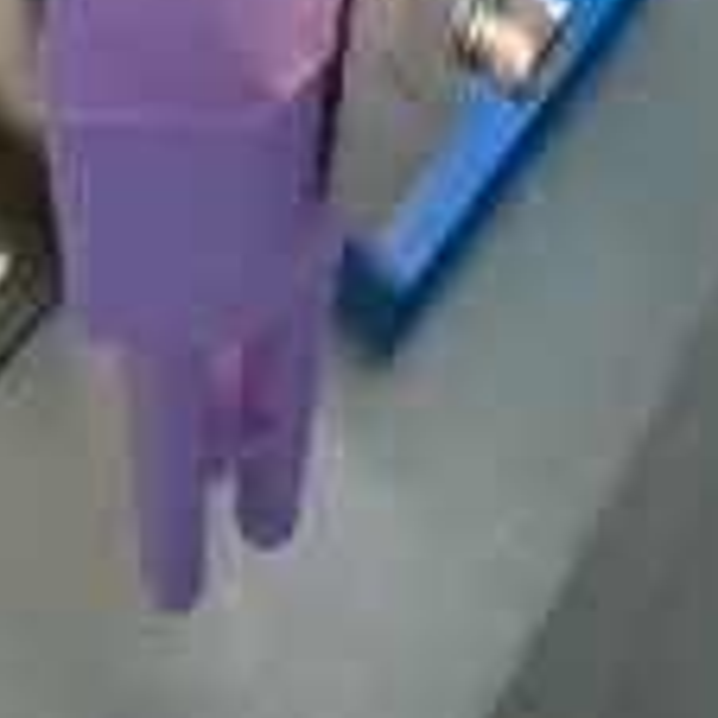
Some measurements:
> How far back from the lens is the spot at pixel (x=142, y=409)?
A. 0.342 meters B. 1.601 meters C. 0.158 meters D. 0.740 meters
C
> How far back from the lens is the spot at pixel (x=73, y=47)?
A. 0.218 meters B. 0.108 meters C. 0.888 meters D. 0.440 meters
B
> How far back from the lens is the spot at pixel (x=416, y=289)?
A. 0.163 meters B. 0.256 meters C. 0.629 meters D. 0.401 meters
D
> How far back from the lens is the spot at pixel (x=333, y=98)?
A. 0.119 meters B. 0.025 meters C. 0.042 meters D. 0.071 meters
A
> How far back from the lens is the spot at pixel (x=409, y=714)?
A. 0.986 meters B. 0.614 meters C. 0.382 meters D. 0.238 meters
C
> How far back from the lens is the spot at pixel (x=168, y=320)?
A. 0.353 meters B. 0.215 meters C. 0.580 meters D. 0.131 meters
D
